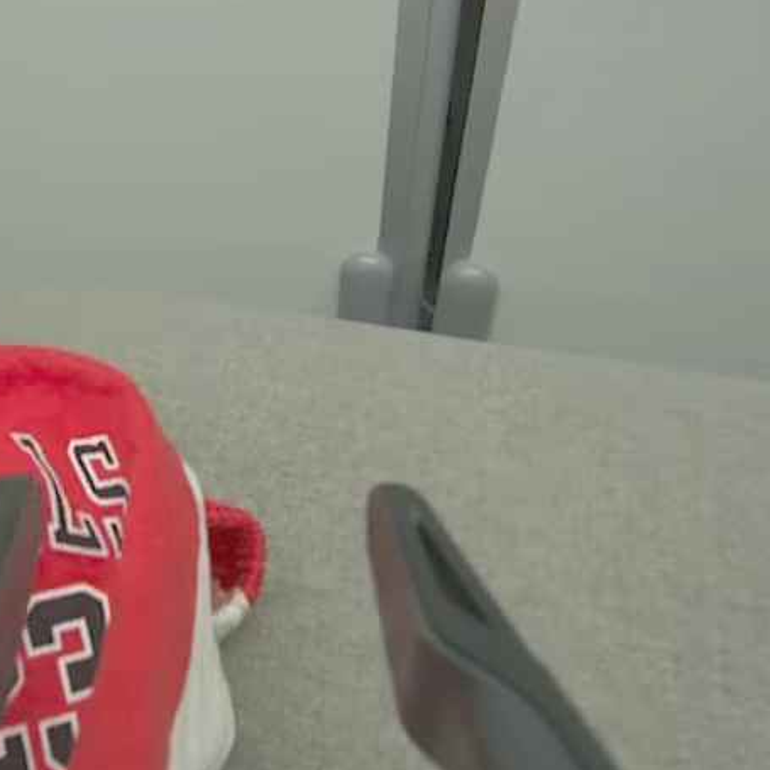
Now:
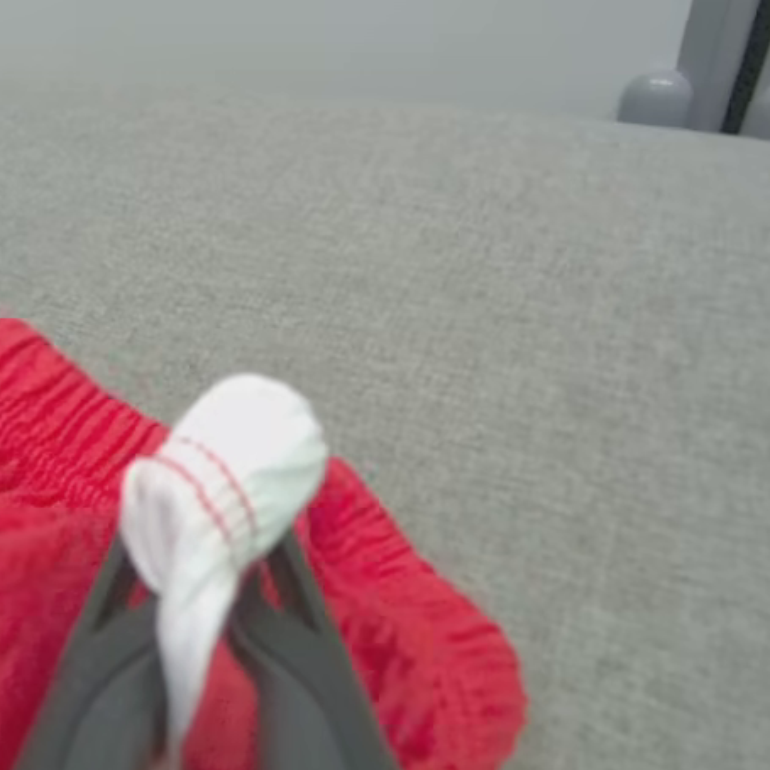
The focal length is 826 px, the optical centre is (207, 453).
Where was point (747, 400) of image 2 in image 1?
[292, 545]
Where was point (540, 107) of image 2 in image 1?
[278, 278]
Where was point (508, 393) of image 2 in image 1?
hidden
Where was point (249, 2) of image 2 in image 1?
[28, 183]
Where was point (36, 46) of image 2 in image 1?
out of view
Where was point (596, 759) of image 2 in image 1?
out of view
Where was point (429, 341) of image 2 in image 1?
hidden
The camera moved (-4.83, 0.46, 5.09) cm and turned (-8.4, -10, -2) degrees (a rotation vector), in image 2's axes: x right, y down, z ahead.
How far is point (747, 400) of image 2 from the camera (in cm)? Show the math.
Match in image 1: (292, 545)
Lens distortion: too large to triangulate
Depth ≈ 16.4 cm
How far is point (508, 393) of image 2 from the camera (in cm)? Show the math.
Match in image 1: hidden, so can't triangulate
Depth ≈ 17.4 cm
